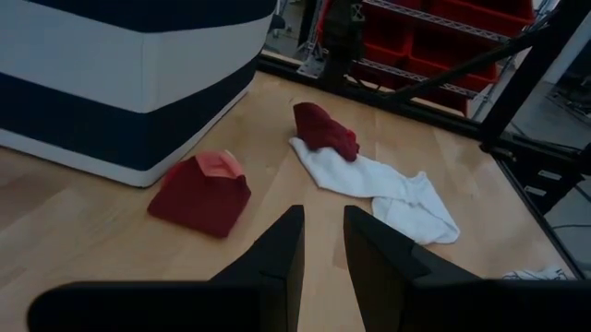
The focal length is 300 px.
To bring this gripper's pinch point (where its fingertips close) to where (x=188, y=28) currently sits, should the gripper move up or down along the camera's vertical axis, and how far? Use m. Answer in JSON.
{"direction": "up", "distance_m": 0.132}

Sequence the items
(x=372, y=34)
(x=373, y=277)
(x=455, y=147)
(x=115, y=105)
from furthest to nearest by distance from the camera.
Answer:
(x=372, y=34)
(x=455, y=147)
(x=115, y=105)
(x=373, y=277)

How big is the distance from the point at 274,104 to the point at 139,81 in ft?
1.070

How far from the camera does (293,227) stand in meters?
0.085

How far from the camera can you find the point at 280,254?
69mm

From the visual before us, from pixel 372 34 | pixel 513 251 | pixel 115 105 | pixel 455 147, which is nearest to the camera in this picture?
pixel 115 105

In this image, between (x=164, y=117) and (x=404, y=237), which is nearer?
(x=404, y=237)

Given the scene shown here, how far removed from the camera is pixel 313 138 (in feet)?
1.423

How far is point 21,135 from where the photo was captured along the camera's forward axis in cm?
27.3

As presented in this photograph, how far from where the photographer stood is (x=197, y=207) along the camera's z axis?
0.933 feet

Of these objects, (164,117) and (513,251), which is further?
(513,251)

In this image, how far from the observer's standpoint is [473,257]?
333 millimetres

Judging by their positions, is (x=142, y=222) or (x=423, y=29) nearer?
(x=142, y=222)

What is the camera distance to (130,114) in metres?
0.240

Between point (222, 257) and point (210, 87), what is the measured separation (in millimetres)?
192

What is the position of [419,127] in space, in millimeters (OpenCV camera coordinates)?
(250, -84, 610)

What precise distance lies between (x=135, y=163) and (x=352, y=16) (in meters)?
0.486

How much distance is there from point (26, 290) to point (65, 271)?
2.2 cm

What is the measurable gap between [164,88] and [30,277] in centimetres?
16.6

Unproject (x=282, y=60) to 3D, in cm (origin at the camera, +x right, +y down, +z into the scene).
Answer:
(-3.7, -25.8, 70.8)

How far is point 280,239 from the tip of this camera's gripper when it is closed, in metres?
0.035

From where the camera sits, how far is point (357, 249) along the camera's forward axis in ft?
0.290

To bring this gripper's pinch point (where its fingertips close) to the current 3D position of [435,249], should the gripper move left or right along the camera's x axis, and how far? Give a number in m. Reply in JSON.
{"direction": "right", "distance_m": 0.142}

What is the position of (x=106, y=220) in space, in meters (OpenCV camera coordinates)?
(-0.166, 0.045, 0.257)

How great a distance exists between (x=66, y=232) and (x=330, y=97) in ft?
1.670

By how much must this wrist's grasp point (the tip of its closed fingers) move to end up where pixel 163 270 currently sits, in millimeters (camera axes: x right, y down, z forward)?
(-116, 62, 125)

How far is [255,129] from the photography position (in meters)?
0.447
